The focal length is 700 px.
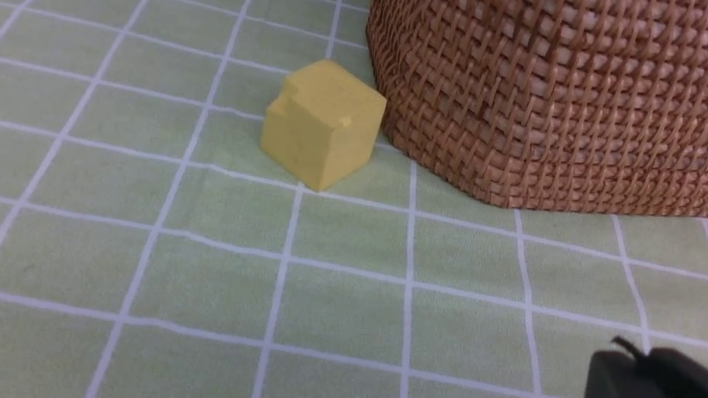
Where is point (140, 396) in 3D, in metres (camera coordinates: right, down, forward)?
(-0.062, 0.058, 0.204)

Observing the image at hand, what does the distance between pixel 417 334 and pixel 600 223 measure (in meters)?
0.119

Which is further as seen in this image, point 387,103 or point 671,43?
point 387,103

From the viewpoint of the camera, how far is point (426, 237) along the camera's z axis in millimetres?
281

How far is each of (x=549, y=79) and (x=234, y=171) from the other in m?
0.126

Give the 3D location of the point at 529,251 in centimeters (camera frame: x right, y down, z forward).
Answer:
(7.3, 2.2, 29.0)

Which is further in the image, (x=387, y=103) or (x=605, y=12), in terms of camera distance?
(x=387, y=103)

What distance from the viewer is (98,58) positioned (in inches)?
12.23

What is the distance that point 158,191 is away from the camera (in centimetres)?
26.3

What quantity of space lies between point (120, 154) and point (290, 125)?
0.066 metres

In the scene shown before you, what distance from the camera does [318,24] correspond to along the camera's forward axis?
1.238ft

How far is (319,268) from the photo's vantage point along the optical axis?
10.06 inches

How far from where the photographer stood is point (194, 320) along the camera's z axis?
8.91 inches

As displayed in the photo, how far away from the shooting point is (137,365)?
211 mm

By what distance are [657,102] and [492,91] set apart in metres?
0.065

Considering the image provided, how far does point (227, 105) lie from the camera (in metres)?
0.309

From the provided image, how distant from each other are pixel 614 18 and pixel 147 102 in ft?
0.608

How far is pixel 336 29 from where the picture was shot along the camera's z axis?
378mm

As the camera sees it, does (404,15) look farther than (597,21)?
Yes

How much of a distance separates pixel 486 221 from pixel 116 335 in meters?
0.156

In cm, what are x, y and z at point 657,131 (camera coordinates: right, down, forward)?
(12.3, -2.7, 28.5)
